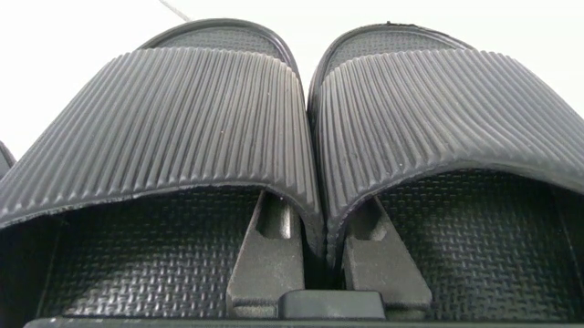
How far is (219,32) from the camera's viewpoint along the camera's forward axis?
13.7 centimetres

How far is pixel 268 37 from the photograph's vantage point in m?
0.14

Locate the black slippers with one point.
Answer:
[201,109]
